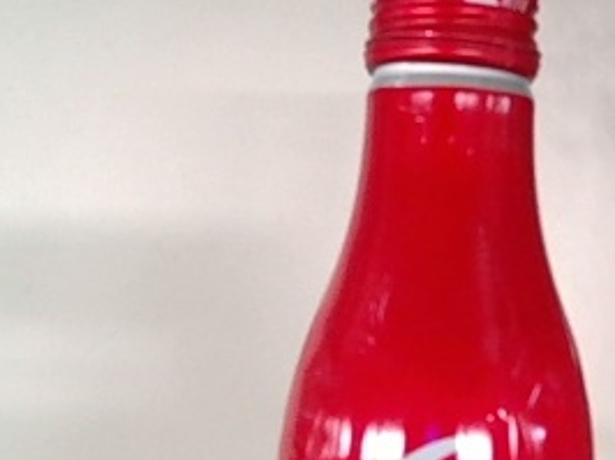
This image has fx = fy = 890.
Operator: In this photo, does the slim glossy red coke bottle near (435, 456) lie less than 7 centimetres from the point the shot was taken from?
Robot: No.
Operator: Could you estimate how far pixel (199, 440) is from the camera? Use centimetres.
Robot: 29.7 centimetres.
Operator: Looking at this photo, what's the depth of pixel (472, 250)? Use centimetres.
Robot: 12.1 centimetres.
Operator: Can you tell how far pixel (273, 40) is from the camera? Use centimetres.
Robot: 27.6 centimetres.
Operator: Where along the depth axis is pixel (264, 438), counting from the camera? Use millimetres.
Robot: 292 millimetres.
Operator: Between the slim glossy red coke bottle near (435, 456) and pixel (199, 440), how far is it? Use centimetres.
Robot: 19.4 centimetres.
